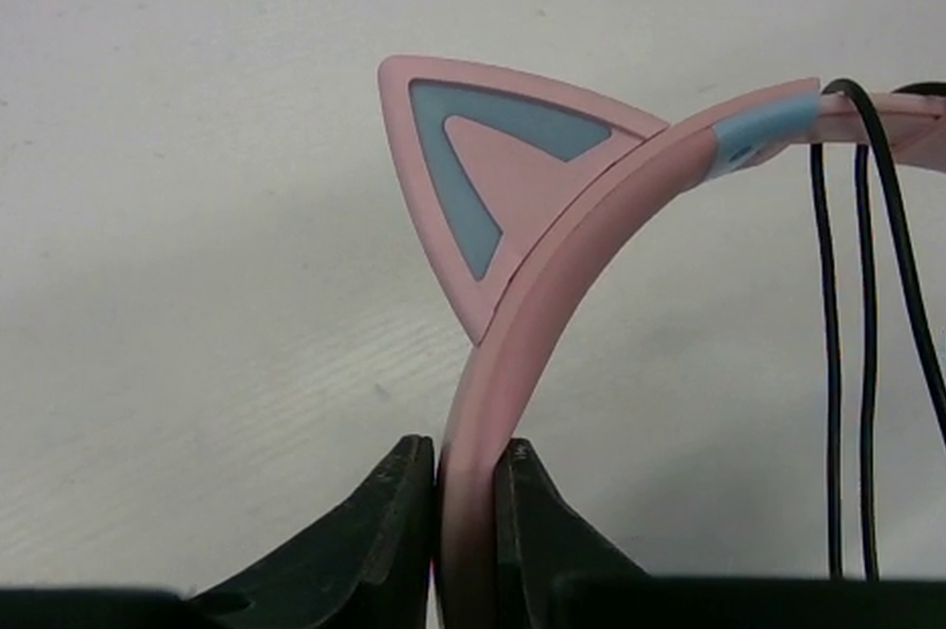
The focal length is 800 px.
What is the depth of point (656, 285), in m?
0.33
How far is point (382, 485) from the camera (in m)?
0.12
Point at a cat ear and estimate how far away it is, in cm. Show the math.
Location: (496, 149)
Endpoints: (381, 68), (555, 220)
Size in the image = √((555 - 381)² + (220 - 68)²) = 231 px
Real size ≈ 4.1 cm
Depth = focal length × real size / size in the image = 800 × 4.1 / 231 = 14.2 cm
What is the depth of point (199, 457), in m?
0.28
